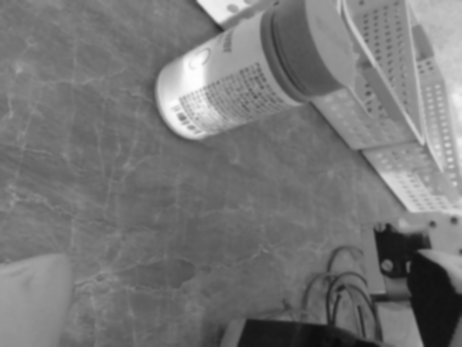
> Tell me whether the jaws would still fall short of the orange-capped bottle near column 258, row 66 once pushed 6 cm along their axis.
yes
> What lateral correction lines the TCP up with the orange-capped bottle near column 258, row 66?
Approximately 0.8 cm right.
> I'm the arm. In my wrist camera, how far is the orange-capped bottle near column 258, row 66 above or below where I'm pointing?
Just 2.7 cm up.
